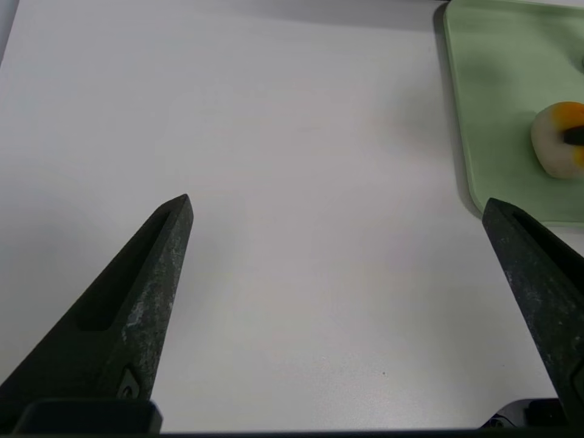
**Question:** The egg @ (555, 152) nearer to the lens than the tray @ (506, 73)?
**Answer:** yes

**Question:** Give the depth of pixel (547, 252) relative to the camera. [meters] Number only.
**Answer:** 0.092

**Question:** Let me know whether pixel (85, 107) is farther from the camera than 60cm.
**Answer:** no

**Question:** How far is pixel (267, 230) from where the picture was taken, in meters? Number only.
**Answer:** 0.329

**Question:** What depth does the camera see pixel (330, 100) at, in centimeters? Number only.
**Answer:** 37.8

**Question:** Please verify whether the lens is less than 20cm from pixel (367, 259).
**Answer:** no

